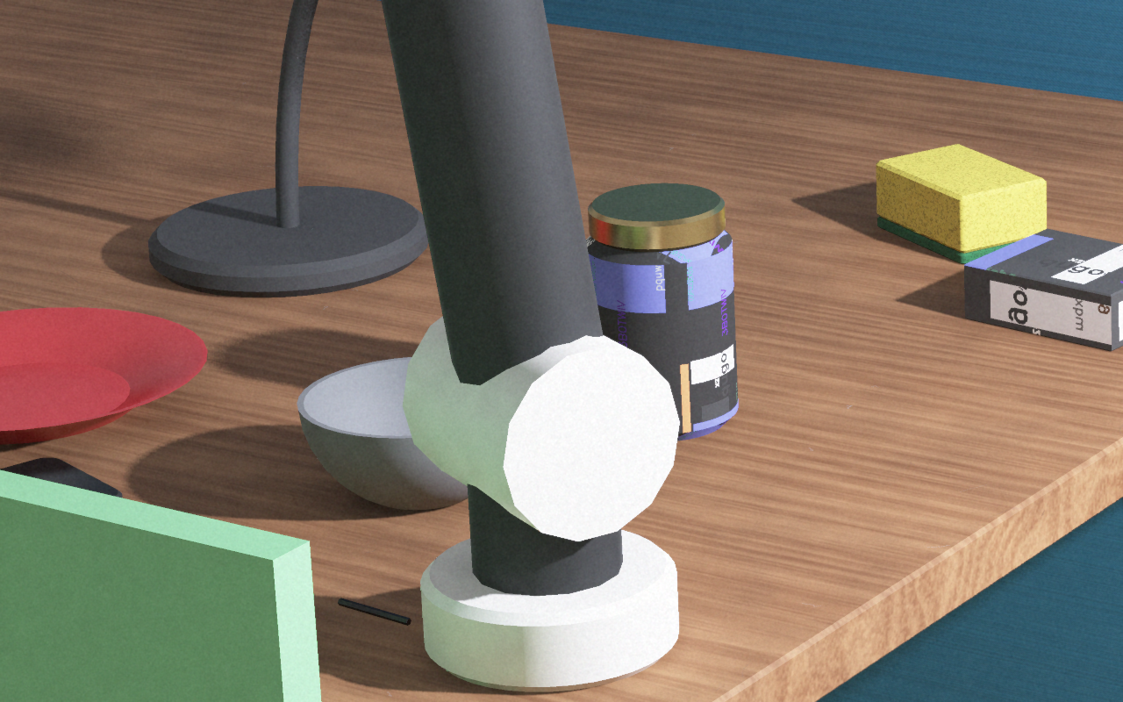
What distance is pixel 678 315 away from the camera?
1980mm

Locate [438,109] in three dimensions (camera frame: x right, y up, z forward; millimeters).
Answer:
(-49, 95, 1668)

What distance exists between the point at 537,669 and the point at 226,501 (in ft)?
0.919

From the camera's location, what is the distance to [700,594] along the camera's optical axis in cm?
182.6

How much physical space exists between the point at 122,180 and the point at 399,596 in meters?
0.680

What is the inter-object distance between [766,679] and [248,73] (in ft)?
3.335

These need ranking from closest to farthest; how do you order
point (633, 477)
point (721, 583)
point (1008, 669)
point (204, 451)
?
1. point (633, 477)
2. point (721, 583)
3. point (204, 451)
4. point (1008, 669)

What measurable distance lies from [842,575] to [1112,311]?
314 mm

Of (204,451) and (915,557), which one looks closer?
(915,557)

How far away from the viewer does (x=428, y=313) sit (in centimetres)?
220.4

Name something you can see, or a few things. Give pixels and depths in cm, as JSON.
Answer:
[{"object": "box", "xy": [1051, 289], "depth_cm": 210.9}, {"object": "jar", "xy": [670, 292], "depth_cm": 197.6}]

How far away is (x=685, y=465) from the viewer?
1.975 m

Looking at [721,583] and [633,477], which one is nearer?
[633,477]

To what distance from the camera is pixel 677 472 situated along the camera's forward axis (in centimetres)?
196.7

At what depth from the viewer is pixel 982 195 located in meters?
2.230

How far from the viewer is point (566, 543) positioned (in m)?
1.735

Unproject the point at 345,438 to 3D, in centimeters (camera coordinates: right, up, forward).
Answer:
(-9.7, -3.9, 190.3)

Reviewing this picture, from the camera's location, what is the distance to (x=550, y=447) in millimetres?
1702
